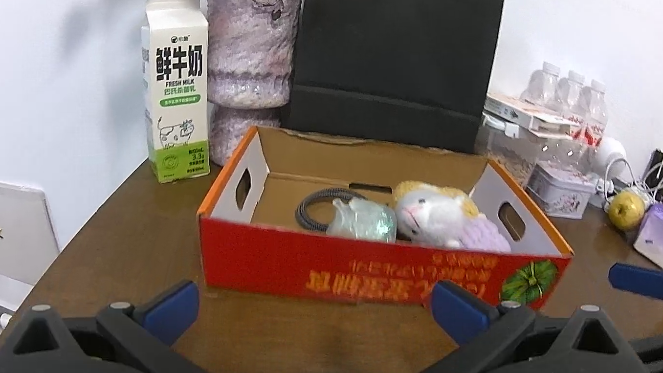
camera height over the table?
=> 214 mm
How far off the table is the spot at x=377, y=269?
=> 44 mm
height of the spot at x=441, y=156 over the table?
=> 63 mm
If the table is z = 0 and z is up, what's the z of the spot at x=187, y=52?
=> 163 mm
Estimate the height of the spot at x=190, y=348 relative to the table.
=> 0 mm
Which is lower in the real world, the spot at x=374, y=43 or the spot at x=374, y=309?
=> the spot at x=374, y=309
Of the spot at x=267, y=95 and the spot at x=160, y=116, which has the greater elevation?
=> the spot at x=267, y=95
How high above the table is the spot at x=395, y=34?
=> 205 mm
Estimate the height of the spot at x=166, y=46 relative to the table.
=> 172 mm
